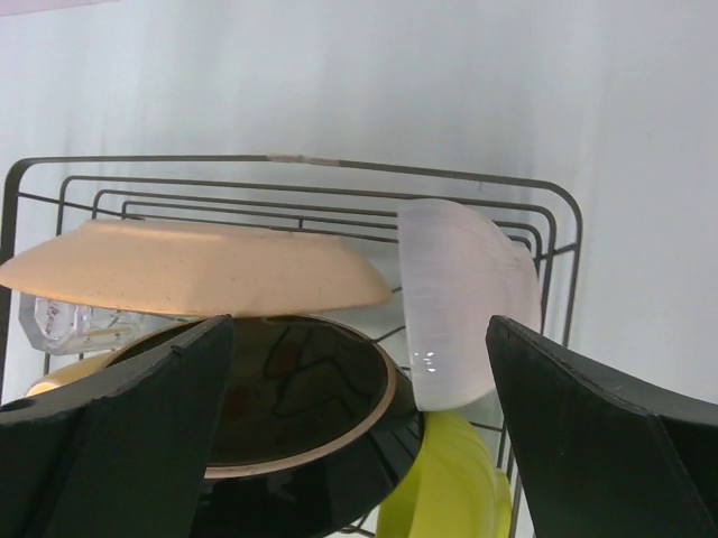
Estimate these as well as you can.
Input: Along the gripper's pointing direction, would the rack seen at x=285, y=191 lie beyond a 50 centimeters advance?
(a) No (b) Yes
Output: (a) No
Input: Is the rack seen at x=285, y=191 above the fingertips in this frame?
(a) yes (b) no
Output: (a) yes
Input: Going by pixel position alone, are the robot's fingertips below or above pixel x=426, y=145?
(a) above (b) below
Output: (b) below
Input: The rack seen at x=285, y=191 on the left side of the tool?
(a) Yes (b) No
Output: (a) Yes
